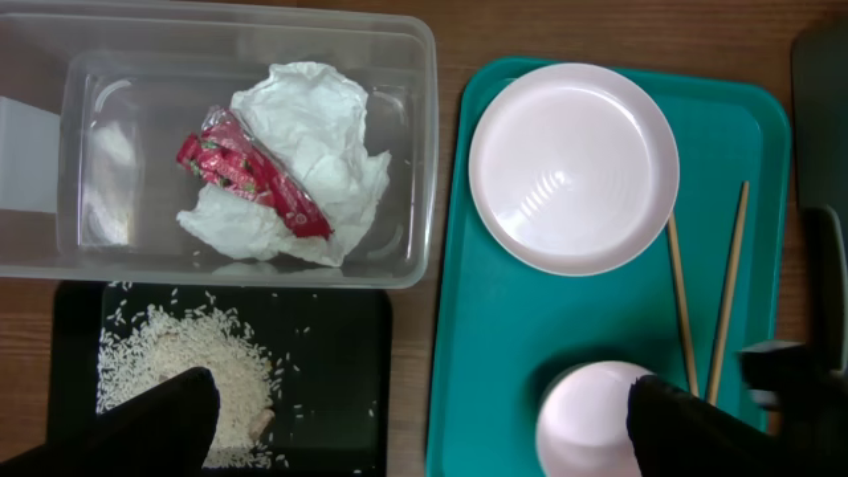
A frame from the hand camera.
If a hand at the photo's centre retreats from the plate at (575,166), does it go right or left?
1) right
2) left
2
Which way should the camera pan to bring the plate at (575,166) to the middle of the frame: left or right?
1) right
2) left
1
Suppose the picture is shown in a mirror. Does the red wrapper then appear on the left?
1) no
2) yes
1
